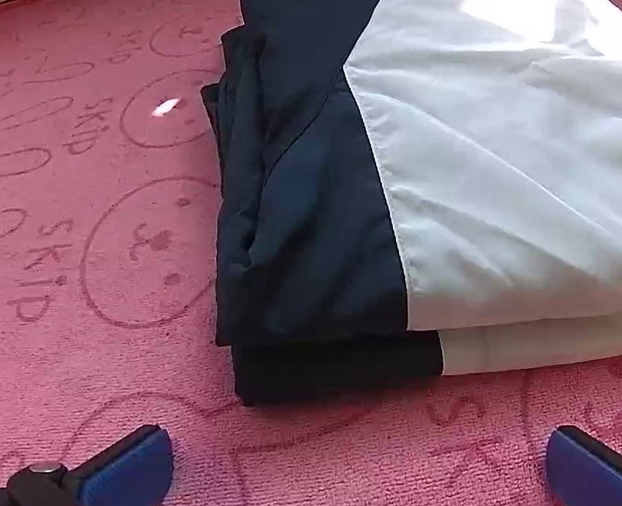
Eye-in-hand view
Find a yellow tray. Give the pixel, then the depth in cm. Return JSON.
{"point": null, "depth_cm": null}
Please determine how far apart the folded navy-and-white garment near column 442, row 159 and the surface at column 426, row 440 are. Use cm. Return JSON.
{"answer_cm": 8.0}
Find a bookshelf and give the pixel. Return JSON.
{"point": null}
